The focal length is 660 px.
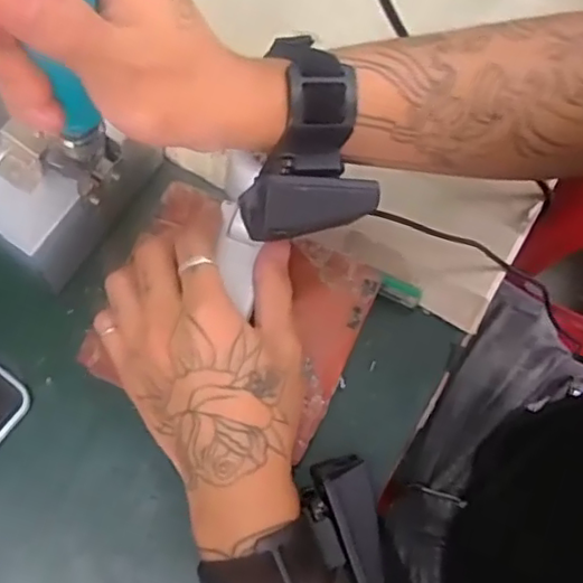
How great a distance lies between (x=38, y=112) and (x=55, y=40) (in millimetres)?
55

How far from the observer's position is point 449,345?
0.439 m

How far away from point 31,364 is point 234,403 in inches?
6.38

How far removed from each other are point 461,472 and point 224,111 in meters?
0.371

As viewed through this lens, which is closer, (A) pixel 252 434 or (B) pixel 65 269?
(A) pixel 252 434

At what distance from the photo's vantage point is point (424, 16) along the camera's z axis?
0.517m

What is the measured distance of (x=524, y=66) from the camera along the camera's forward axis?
1.149 feet

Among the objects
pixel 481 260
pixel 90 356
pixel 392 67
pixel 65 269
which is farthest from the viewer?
pixel 481 260

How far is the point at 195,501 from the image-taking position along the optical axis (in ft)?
1.084

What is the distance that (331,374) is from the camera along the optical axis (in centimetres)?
38.9

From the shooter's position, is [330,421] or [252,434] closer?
[252,434]

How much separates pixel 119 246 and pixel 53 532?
18.6 cm

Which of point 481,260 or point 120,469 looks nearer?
point 120,469

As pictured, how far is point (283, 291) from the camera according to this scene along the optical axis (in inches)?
14.21

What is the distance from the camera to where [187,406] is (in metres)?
0.321

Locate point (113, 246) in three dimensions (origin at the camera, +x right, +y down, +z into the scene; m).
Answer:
(-0.120, -0.029, 0.432)

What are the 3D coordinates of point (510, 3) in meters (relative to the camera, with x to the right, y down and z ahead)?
(0.157, -0.209, 0.529)

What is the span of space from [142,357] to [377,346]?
16.8 cm

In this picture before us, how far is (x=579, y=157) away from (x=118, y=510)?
0.329m

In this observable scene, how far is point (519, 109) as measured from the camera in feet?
1.158

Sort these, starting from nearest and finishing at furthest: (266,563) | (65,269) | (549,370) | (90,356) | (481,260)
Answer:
(266,563) → (90,356) → (65,269) → (481,260) → (549,370)

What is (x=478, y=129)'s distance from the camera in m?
0.356

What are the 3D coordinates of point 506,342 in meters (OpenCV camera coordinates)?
(0.181, 0.047, 0.598)
